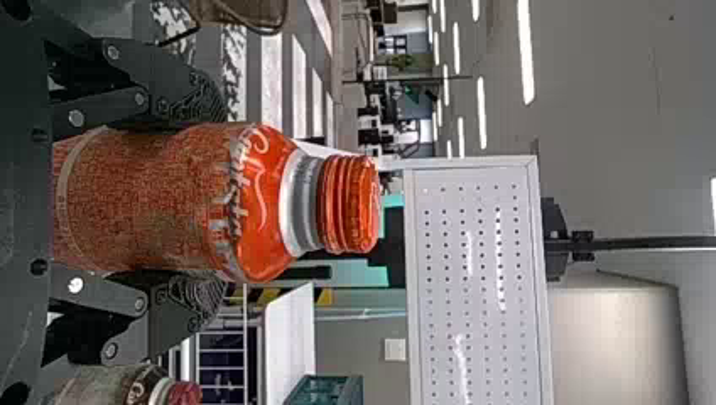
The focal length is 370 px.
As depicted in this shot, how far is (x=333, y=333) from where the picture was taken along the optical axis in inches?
85.79

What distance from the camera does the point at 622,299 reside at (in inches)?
77.88

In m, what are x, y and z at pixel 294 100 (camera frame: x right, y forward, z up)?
(-0.742, 4.275, 1.178)

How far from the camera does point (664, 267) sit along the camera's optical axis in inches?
80.22

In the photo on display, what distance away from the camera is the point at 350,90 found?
761.2 cm

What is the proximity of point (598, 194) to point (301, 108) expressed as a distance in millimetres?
3273

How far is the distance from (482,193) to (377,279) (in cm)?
174.7

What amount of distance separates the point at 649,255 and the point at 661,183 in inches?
17.18

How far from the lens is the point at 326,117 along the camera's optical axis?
5.959 m

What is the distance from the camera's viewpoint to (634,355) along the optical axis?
1.936m

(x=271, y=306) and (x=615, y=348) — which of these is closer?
(x=271, y=306)

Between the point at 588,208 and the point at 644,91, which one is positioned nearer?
the point at 644,91

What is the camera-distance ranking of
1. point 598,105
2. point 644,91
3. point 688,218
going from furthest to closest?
1. point 598,105
2. point 644,91
3. point 688,218

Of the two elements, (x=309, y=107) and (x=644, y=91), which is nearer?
(x=644, y=91)

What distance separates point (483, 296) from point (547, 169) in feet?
11.493

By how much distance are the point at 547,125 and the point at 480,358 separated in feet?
11.940

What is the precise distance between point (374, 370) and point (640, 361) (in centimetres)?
143.2

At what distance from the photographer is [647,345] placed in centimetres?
193.2

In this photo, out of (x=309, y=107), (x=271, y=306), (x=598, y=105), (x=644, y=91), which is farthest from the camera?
(x=309, y=107)

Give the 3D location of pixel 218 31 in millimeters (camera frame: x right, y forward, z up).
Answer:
(-996, 2594, 1215)

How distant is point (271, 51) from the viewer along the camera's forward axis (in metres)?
3.569

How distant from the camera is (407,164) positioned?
54.0cm

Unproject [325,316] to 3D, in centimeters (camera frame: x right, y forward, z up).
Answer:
(-19.7, 218.0, -68.9)
